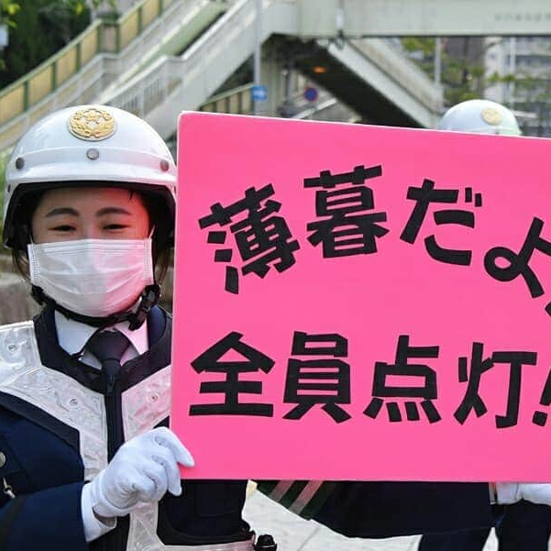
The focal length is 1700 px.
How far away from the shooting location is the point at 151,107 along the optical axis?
33.8 metres

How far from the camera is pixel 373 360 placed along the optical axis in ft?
8.86

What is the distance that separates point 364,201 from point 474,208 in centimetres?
19

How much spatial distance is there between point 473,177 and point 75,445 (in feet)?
2.50

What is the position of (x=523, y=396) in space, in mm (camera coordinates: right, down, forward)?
(398, 194, 2720)

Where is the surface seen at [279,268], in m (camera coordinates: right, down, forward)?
(0.01, -0.01, 2.67)

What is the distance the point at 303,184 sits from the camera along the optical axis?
2.68 metres

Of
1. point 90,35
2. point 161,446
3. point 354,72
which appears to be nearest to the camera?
point 161,446

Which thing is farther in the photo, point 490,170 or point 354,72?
point 354,72

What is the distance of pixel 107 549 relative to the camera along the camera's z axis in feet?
8.46

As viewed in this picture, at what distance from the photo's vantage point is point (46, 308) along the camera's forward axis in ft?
9.12

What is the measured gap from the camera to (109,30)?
36.5 metres

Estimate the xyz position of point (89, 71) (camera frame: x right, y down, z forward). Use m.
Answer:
(-3.85, -4.23, 35.51)

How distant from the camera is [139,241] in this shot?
9.09 ft

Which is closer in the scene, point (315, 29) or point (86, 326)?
point (86, 326)

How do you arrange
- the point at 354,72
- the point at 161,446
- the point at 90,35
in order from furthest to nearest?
1. the point at 354,72
2. the point at 90,35
3. the point at 161,446

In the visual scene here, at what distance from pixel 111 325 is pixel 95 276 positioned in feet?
0.31

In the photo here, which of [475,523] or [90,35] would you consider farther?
[90,35]

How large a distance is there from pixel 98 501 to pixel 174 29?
36.7 metres

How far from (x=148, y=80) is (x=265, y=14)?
20.6ft

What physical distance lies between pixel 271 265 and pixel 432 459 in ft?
1.32

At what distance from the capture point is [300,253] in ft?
8.80

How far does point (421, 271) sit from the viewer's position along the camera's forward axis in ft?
8.96
